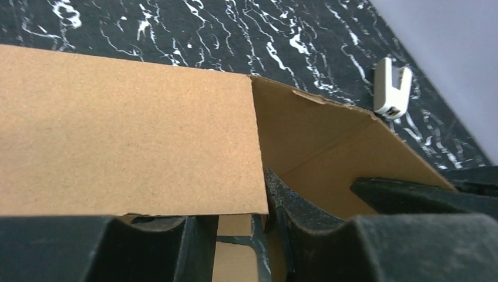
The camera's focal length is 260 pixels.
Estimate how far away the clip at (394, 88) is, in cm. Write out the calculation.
Actual size ≈ 5.2 cm
Endpoints: (374, 86), (409, 91)
Size in pixels = √((409 − 374)² + (91 − 86)²) = 35 px
Depth = focal length × actual size / size in pixels = 260 × 5.2 / 35 = 38.6 cm
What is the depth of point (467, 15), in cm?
42.5
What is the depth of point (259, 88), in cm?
11.4
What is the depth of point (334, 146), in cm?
15.2
